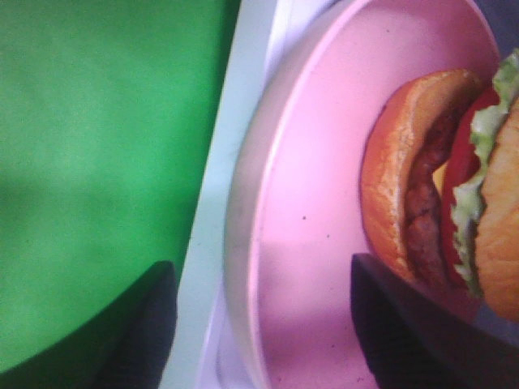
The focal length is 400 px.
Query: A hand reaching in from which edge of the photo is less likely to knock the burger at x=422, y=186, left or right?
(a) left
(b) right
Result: a
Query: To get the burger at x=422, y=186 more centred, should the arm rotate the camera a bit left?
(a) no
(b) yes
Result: a
